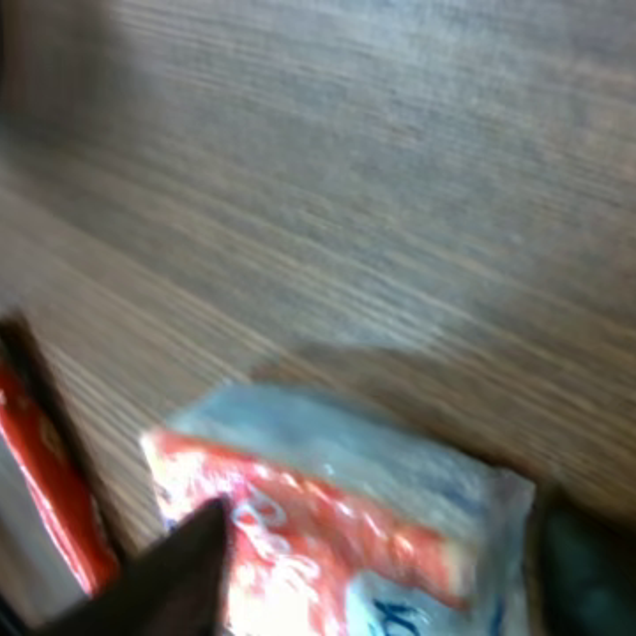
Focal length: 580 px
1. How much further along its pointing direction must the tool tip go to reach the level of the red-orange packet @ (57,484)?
8.3 centimeters
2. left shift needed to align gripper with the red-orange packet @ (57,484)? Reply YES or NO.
YES
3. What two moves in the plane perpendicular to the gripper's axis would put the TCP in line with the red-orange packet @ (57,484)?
11.5 centimeters to the left; 6.4 centimeters down
